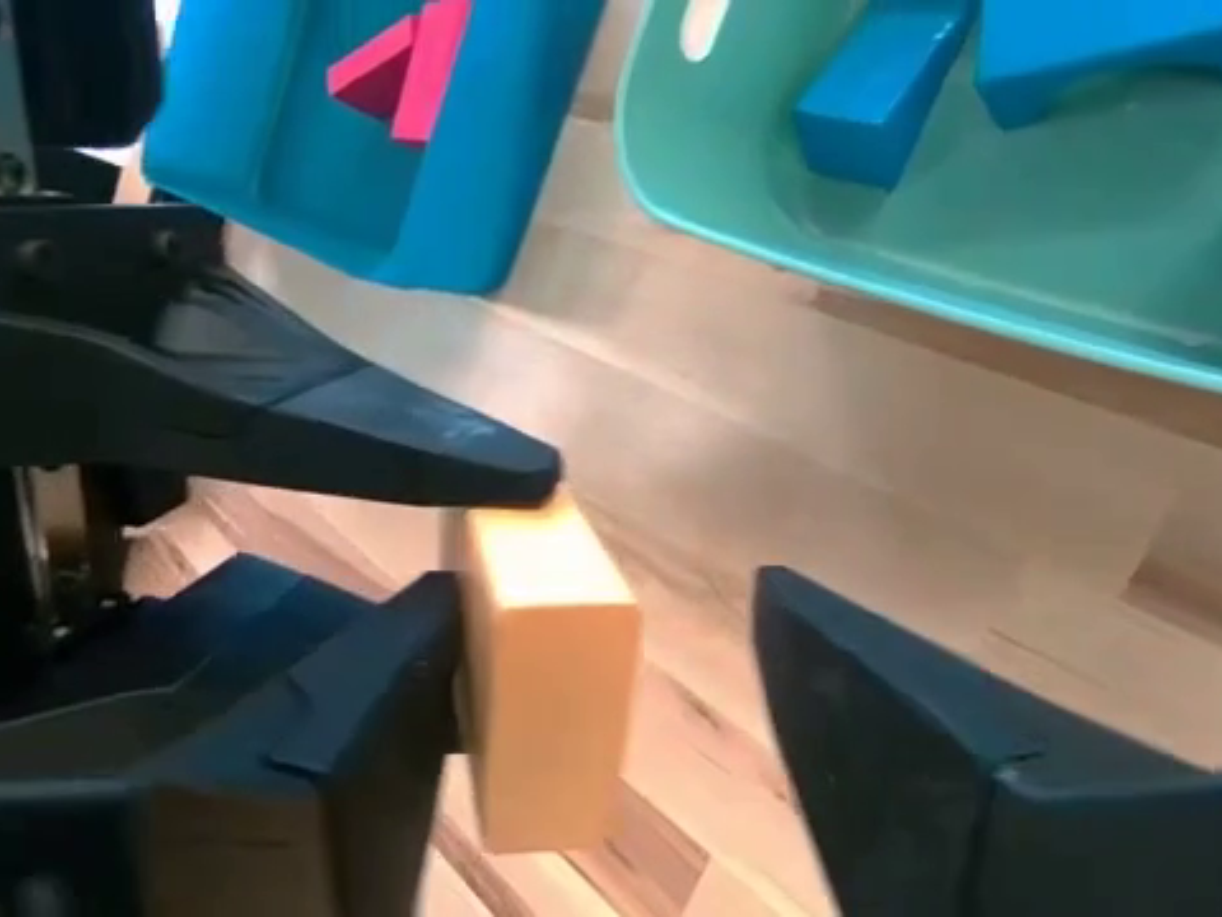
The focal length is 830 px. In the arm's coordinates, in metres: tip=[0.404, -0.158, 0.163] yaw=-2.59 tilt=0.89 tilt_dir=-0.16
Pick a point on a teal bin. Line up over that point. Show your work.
Teal bin: pixel (1073, 233)
Spot straight below the gripper: (618, 601)
Gap right in the image ≈ 0.032 m
Gap up in the image ≈ 0.100 m
Image right, in the arm's axes = (cos(yaw), sin(yaw)) = (cos(-2.59), sin(-2.59)) = (-0.852, -0.524)
Image up, in the arm's axes = (-sin(yaw), cos(yaw)) = (0.524, -0.852)
Move = gap right * image right + gap up * image up = 0.032 * (-0.852, -0.524) + 0.100 * (0.524, -0.852) = (0.025, -0.102) m
Goal = tip + move = (0.404, -0.158) + (0.025, -0.102) = (0.429, -0.260) m
Distance to move = sqrt(0.025^2 + (-0.102)^2) = 0.105 m
Lined up before the move (within 0.02 m)? 0.105 >= 0.02, so no
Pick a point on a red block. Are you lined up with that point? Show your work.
Red block: pixel (365, 77)
Spot straight below the gripper: (618, 601)
Gap right in the image ≈ -0.229 m
Gap up in the image ≈ 0.243 m
Image right, in the arm's axes = (cos(yaw), sin(yaw)) = (cos(-2.59), sin(-2.59)) = (-0.852, -0.524)
Image up, in the arm's axes = (-sin(yaw), cos(yaw)) = (0.524, -0.852)
Move = gap right * image right + gap up * image up = -0.229 * (-0.852, -0.524) + 0.243 * (0.524, -0.852) = (0.322, -0.087) m
Goal = tip + move = (0.404, -0.158) + (0.322, -0.087) = (0.726, -0.245) m
Distance to move = sqrt(0.322^2 + (-0.087)^2) = 0.334 m
Lined up (within 0.02 m)? 0.334 >= 0.02, so no
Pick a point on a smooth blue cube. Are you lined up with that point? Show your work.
Smooth blue cube: pixel (869, 98)
Spot straight below the gripper: (618, 601)
Gap right in the image ≈ -0.010 m (measured in the arm's xy plane; from this camera angle, the point appears right of the landing spot)
Gap up in the image ≈ 0.145 m
Image right, in the arm's axes = (cos(yaw), sin(yaw)) = (cos(-2.59), sin(-2.59)) = (-0.852, -0.524)
Image up, in the arm's axes = (-sin(yaw), cos(yaw)) = (0.524, -0.852)
Move = gap right * image right + gap up * image up = -0.010 * (-0.852, -0.524) + 0.145 * (0.524, -0.852) = (0.084, -0.118) m
Goal = tip + move = (0.404, -0.158) + (0.084, -0.118) = (0.488, -0.276) m
Distance to move = sqrt(0.084^2 + (-0.118)^2) = 0.145 m
Lined up (within 0.02 m)? 0.145 >= 0.02, so no
